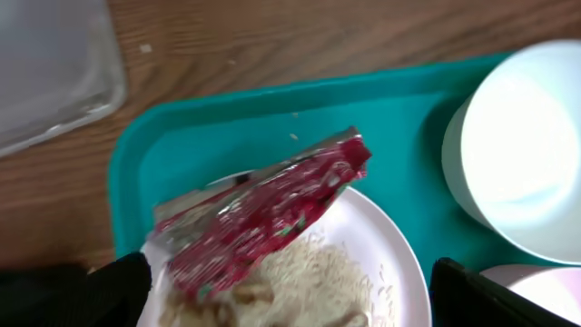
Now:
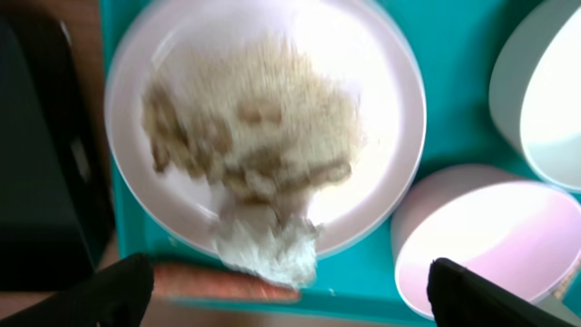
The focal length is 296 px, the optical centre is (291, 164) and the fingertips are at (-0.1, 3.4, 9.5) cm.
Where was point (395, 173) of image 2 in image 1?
[411, 303]
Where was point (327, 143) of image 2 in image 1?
[332, 299]
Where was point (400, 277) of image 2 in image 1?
out of view
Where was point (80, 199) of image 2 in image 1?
out of view
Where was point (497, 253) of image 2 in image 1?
out of view
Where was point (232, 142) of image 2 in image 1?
[240, 325]
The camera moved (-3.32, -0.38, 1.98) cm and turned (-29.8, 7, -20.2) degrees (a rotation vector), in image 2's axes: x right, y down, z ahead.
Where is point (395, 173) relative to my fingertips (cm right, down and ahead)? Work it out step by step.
In image 1: (411, 303)
Lens distortion: small
With the camera's turn undone = (411, 303) rotated by (29.8, -7, 20.2) degrees = (338, 163)
Disparity in x = 338 − 395 = -57 px
Pixels from centre = 338 − 291 = 47 px
Depth = (focal length × move right − pixels from centre × move ahead) / disparity = (296 × (-3.32) − 47 × 1.98) / (-57) = (-982.72 − 93.06) / (-57) = -1075.78 / (-57) = 18.9 cm
Right of the camera = (x − centre x) × depth / focal length = (395 − 291) × 18.9 / 296 = 6.6 cm
Down from the camera = (y − centre y) × depth / focal length = (173 − 164) × 18.9 / 296 = 0.6 cm
Offset = (right, down, depth) − fingertips = (6.6, 0.6, 18.9) − (-0.1, 3.4, 9.5) = (6.7, -2.8, 9.4) cm
If I closed now, would that point be between the fingertips? no
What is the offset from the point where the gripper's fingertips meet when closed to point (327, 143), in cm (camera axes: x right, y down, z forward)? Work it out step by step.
In image 1: (332, 299)
Lens distortion: small
With the camera's turn undone = (332, 299) rotated by (29.8, -7, 20.2) degrees = (275, 138)
Disparity in x = 275 − 327 = -52 px
Pixels from centre = 275 − 291 = -16 px
Depth = (focal length × move right − pixels from centre × move ahead) / disparity = (296 × (-3.32) − (-16) × 1.98) / (-52) = (-982.72 − (-31.68)) / (-52) = -951.04 / (-52) = 18.3 cm
Right of the camera = (x − centre x) × depth / focal length = (327 − 291) × 18.3 / 296 = 2.2 cm
Down from the camera = (y − centre y) × depth / focal length = (143 − 164) × 18.3 / 296 = -1.3 cm
Offset = (right, down, depth) − fingertips = (2.2, -1.3, 18.3) − (-0.1, 3.4, 9.5) = (2.3, -4.7, 8.8) cm
If I closed now, would that point be between the fingertips? no
